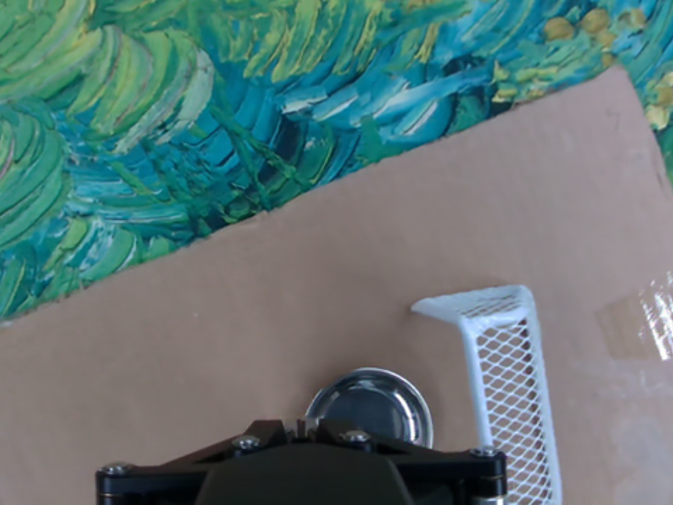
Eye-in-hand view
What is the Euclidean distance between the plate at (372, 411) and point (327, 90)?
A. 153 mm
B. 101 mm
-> A
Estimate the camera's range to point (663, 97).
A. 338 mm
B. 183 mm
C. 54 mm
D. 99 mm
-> A
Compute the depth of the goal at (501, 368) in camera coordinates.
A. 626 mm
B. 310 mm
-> B
